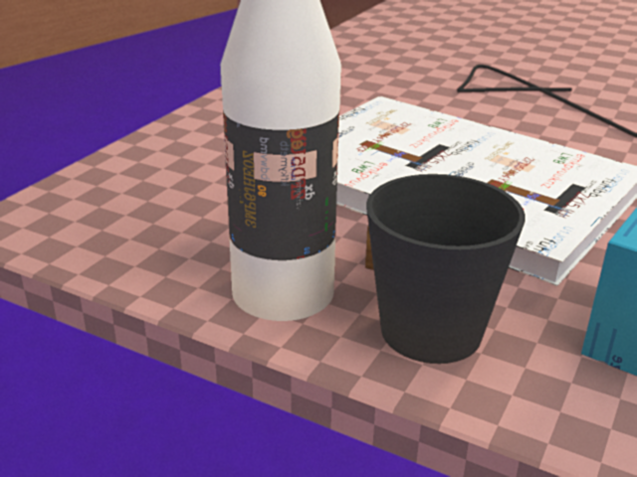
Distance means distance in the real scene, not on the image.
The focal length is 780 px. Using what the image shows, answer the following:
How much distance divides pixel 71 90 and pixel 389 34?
2.679 m

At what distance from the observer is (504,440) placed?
1.175ft

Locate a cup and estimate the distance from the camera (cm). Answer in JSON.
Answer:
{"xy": [436, 279], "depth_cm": 36.7}

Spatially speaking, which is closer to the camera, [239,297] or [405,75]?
[239,297]

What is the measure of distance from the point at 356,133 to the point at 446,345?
0.264 metres

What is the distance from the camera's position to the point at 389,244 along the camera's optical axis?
0.370 meters

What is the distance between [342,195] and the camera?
0.547m

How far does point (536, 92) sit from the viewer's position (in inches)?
29.73

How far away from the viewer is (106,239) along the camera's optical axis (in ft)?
1.660

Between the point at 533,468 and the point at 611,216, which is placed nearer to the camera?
the point at 533,468

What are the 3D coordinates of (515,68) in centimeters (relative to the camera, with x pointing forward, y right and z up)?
(81.9, 20.7, 18.0)

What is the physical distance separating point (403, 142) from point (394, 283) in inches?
9.57

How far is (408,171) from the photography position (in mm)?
560

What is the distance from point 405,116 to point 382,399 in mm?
327

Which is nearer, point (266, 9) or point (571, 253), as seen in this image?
point (266, 9)

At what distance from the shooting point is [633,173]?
562 millimetres

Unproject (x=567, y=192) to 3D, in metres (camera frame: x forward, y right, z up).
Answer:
(0.535, 0.172, 0.032)

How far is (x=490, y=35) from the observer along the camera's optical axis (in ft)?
3.024
